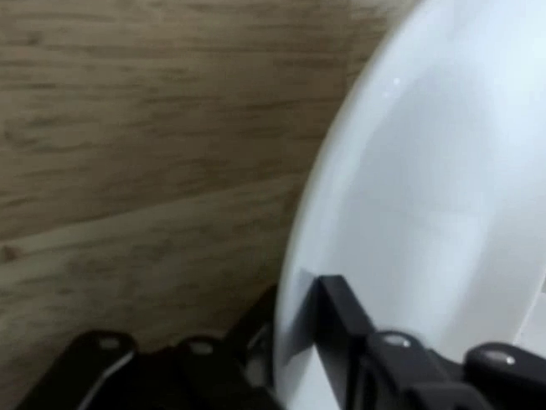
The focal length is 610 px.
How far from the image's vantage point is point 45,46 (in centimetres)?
11.0

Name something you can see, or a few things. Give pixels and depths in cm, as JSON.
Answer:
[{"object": "plate", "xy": [454, 148], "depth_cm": 20.5}]

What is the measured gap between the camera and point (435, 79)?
18.7cm

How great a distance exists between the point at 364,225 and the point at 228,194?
0.171ft

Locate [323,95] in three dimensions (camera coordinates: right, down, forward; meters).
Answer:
(0.013, -0.029, 0.170)

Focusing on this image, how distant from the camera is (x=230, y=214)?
0.507 ft

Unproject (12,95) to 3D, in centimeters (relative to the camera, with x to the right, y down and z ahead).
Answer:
(-4.7, -2.0, 10.7)

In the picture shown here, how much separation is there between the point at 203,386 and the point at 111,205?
0.143ft

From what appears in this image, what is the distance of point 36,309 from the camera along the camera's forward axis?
120 mm

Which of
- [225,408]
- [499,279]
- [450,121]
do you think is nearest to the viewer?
[225,408]

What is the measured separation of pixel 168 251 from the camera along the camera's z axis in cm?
14.2

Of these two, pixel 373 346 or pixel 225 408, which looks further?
pixel 373 346

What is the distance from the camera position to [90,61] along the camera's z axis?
0.384 feet

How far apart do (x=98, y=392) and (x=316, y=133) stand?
0.311 ft

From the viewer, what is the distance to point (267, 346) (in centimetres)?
12.7

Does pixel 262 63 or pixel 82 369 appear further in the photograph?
pixel 262 63

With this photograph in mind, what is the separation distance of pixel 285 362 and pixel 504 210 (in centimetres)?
13.7

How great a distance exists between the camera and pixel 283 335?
5.05 inches
